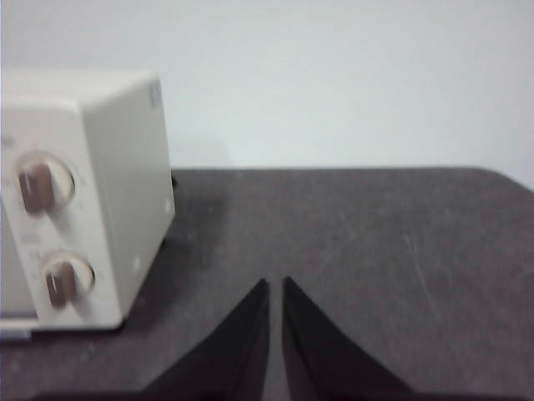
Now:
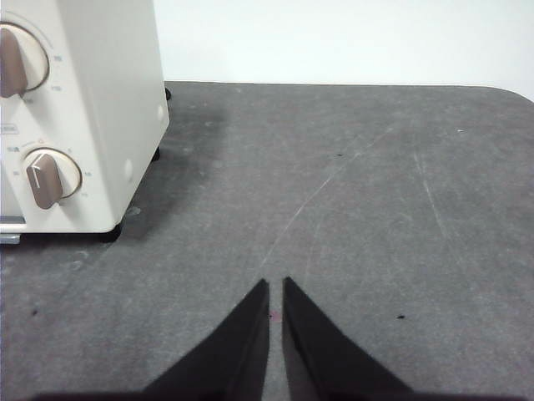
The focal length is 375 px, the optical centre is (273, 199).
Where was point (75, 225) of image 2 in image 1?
[84, 321]
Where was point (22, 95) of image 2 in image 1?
[48, 211]
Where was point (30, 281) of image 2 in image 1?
[39, 379]
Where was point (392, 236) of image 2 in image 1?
[387, 323]
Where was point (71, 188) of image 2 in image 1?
[84, 289]
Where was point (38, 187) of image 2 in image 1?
[56, 292]
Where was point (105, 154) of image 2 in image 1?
[117, 255]
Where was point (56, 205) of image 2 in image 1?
[69, 304]
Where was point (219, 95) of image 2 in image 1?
[221, 181]
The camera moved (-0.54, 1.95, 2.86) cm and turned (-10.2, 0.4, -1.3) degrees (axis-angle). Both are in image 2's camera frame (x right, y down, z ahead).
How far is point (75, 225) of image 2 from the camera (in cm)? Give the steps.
In image 1: (84, 321)
Lens distortion: small
Corrected for the turn = (84, 321) rotated by (10.2, -0.4, 1.3) degrees = (86, 247)
Parallax in y = 247 − 225 = 22 px
Pixels from centre = 247 − 199 = 48 px
Depth = (focal length × move down − pixels from centre × move ahead) / parallax = (375 × 1.95 − 48 × 2.86) / 22 = (731.25 − 137.28) / 22 = 593.97 / 22 = 27.0 cm
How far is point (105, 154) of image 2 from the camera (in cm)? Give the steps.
In image 1: (117, 255)
Lens distortion: small
Corrected for the turn = (117, 255) rotated by (10.2, -0.4, 1.3) degrees = (115, 184)
Parallax in y = 184 − 154 = 30 px
Pixels from centre = 184 − 199 = -15 px
Depth = (focal length × move down − pixels from centre × move ahead) / parallax = (375 × 1.95 − (-15) × 2.86) / 30 = (731.25 − (-42.9)) / 30 = 774.15 / 30 = 25.8 cm
